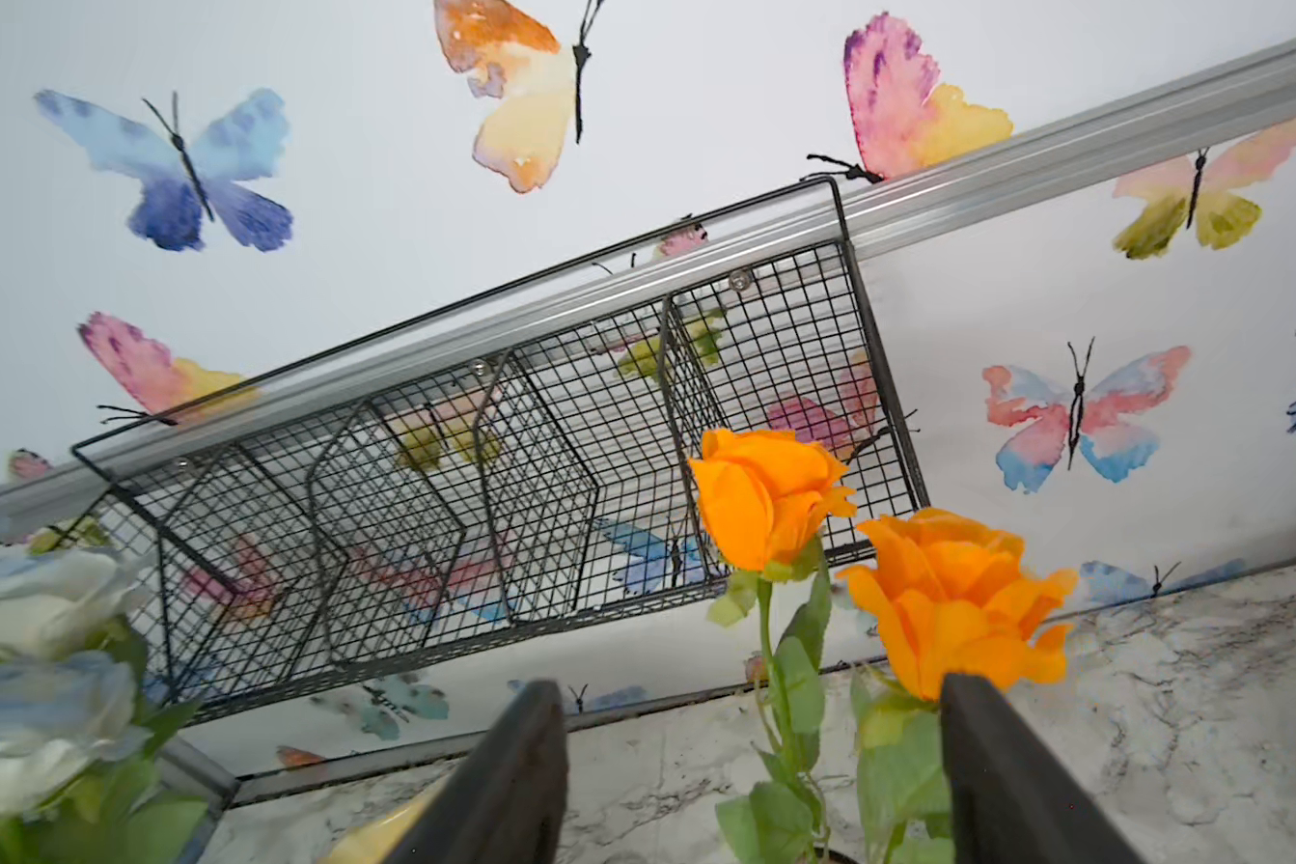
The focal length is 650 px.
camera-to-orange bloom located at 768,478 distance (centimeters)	26.2
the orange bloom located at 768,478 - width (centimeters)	5.7
